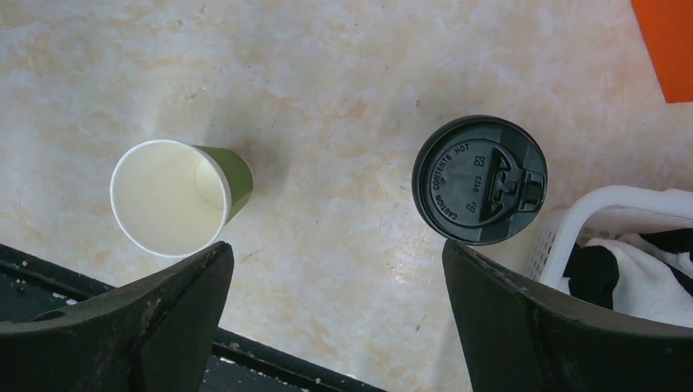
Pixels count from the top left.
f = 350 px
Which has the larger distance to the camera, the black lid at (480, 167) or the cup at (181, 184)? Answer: cup
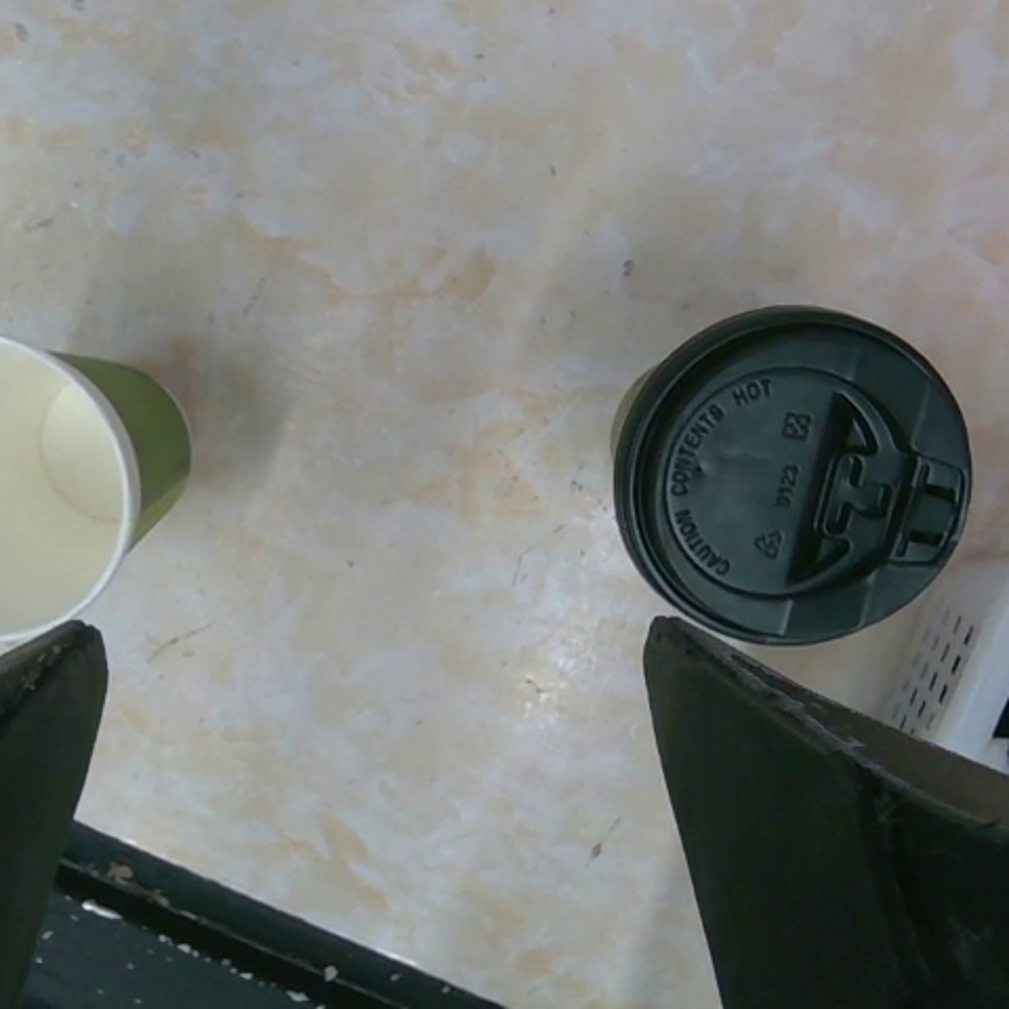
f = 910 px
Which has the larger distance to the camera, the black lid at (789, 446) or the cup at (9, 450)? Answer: cup
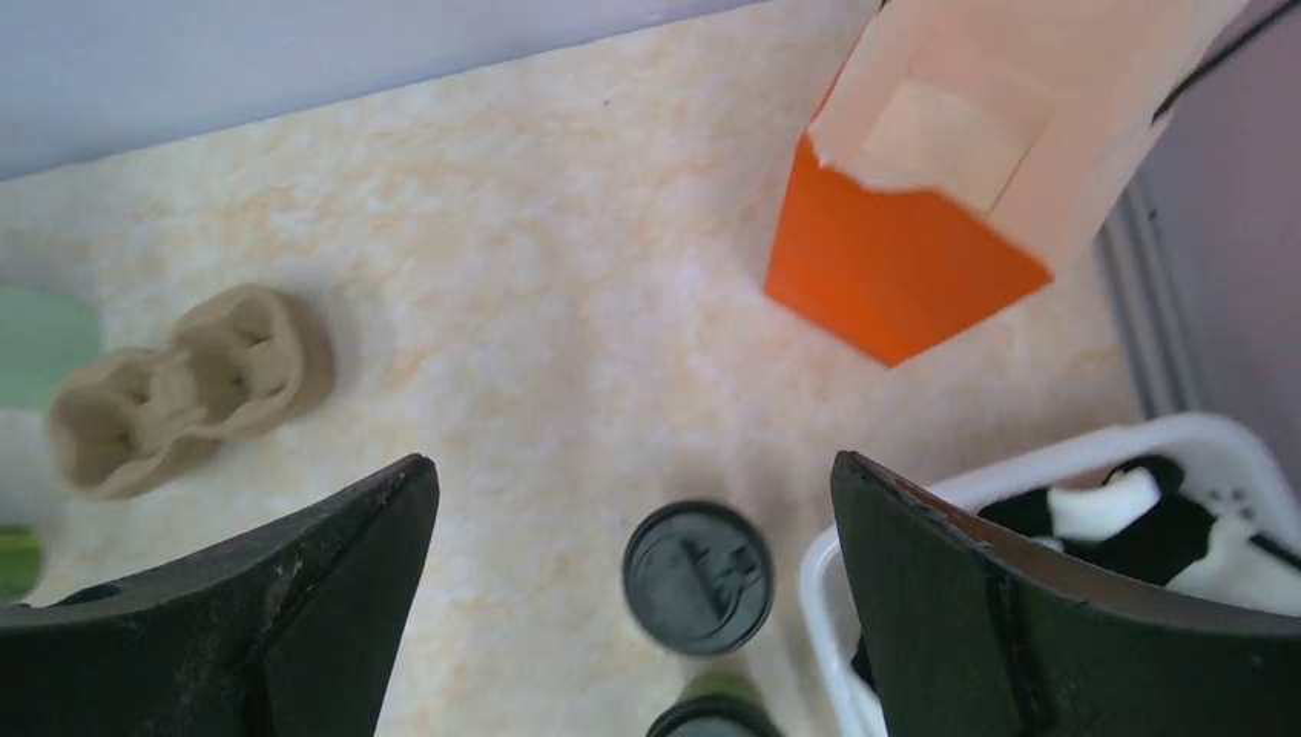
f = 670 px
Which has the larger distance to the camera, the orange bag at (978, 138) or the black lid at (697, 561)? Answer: orange bag
